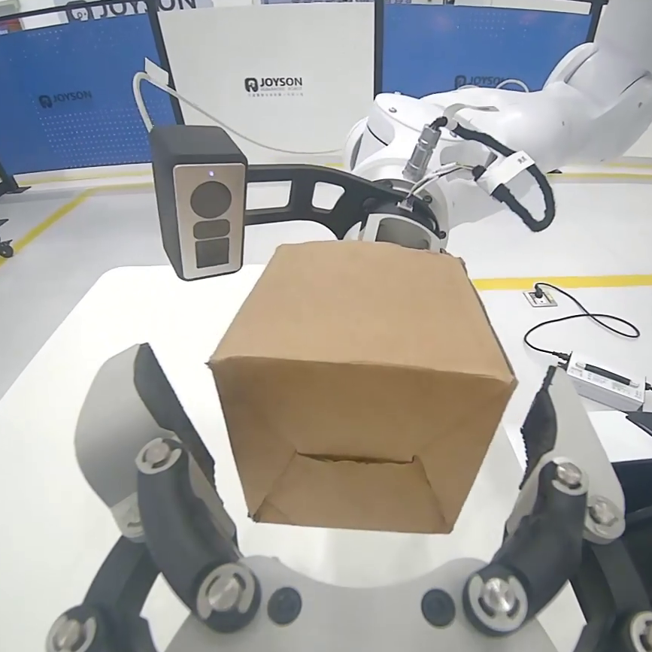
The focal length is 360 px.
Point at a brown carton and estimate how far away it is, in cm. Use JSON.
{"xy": [364, 375], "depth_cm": 9.8}
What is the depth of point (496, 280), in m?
1.763
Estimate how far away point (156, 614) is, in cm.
26.5
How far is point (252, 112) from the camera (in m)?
2.544
